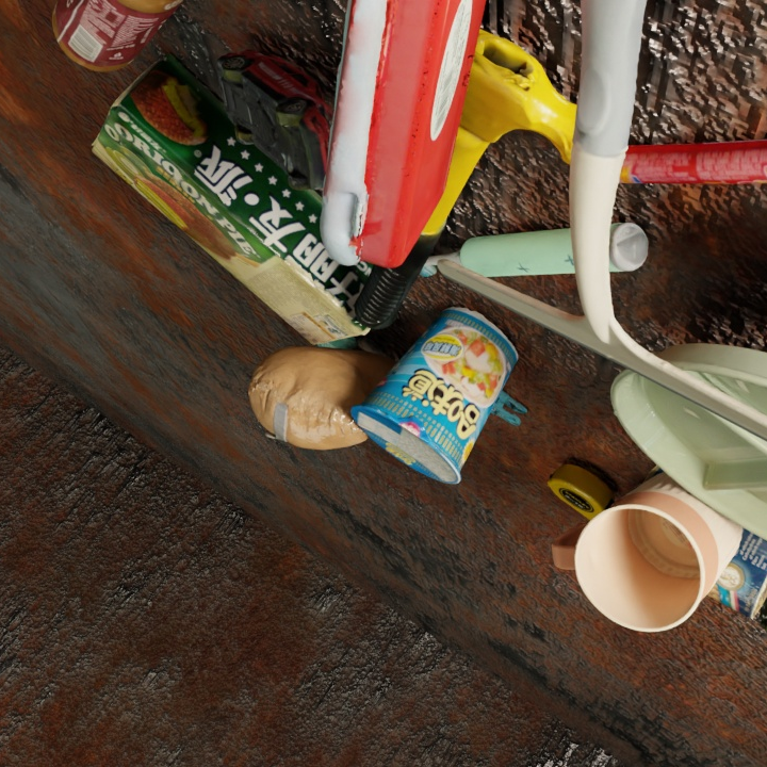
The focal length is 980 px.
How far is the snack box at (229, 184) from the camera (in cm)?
75.5
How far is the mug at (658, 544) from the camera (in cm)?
65.5
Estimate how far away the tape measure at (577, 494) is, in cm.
86.9
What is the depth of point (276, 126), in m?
0.549
